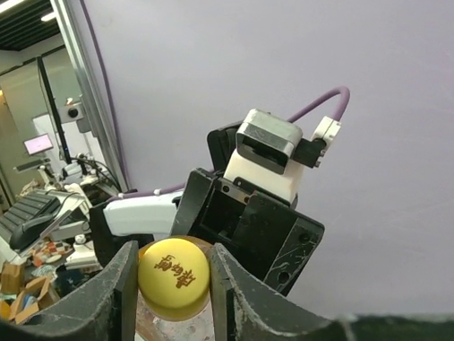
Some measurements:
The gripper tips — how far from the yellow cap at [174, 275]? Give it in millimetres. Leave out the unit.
16
